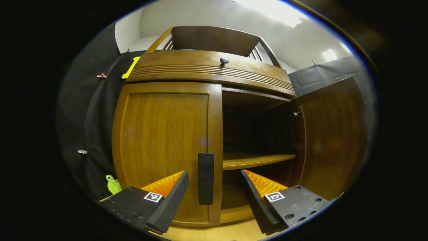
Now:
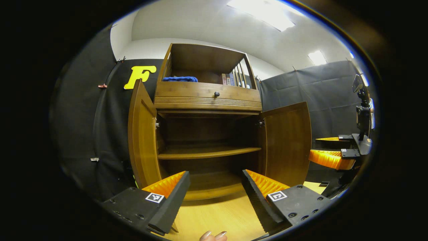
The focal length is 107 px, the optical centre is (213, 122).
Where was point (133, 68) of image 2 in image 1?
[134, 58]
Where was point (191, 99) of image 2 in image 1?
[182, 68]
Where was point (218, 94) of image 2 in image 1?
[226, 61]
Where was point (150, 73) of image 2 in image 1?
hidden
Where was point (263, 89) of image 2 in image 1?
hidden
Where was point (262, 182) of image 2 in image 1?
on the gripper
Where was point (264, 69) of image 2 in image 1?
hidden
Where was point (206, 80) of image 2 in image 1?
hidden
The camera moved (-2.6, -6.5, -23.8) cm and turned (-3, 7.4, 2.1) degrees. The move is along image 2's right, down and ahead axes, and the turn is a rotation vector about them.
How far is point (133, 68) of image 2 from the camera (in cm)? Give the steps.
Match in image 1: (134, 58)
Lens distortion: too large to triangulate
Estimated depth ≈ 74.2 cm
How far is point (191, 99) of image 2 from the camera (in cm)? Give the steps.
Match in image 1: (182, 68)
Lens distortion: too large to triangulate
Estimated depth ≈ 47.0 cm
